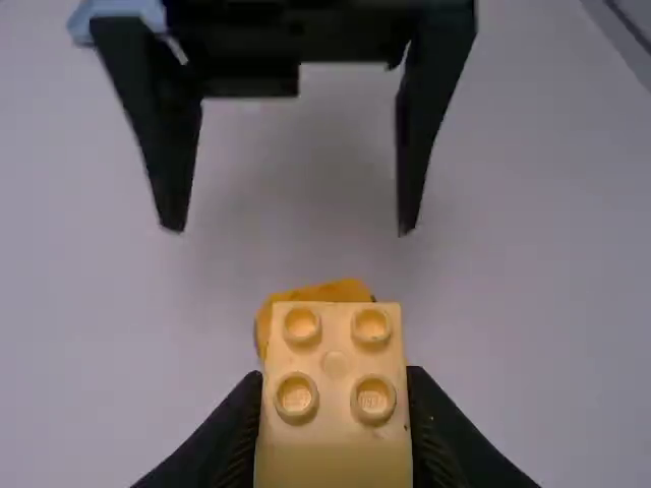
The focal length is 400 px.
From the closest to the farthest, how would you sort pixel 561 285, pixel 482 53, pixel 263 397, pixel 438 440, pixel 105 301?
pixel 438 440 < pixel 263 397 < pixel 561 285 < pixel 105 301 < pixel 482 53

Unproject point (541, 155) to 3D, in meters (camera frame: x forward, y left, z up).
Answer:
(0.263, -0.138, 0.062)

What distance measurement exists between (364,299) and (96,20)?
0.486 ft

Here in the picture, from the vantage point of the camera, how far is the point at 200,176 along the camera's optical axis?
0.287 metres

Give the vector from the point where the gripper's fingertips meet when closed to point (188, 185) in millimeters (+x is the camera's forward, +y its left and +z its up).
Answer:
(70, 61, 60)

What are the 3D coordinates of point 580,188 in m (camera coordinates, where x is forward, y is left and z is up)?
(0.244, -0.153, 0.037)

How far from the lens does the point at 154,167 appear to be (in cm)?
15.0

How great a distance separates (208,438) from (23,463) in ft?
0.649

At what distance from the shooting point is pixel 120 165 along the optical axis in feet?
1.002

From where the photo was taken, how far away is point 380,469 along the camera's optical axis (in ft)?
0.255

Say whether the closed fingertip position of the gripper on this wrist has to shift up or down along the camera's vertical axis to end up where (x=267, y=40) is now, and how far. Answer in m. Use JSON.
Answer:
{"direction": "up", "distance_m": 0.117}

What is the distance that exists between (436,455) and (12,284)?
29.2cm

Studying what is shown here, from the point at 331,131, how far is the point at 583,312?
0.202 m

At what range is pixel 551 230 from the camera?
0.230 metres

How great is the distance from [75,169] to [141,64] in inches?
8.69

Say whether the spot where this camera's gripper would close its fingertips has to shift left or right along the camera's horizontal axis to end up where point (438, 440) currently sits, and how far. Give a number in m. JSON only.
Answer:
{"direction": "right", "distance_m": 0.017}

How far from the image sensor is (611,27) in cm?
33.0

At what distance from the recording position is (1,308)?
24.4 centimetres

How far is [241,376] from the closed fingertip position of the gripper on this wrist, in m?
0.122

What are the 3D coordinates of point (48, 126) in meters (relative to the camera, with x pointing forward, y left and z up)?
(0.346, 0.252, 0.107)

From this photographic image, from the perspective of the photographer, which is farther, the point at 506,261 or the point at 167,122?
the point at 506,261

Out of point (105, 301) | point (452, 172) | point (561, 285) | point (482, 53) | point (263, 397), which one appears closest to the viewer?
point (263, 397)

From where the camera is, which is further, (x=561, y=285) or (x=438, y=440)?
(x=561, y=285)

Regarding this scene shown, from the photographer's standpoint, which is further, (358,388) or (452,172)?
(452,172)

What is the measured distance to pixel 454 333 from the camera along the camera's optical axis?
20.3 cm

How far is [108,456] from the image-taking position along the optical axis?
18.8 centimetres

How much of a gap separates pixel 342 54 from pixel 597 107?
22.2 cm
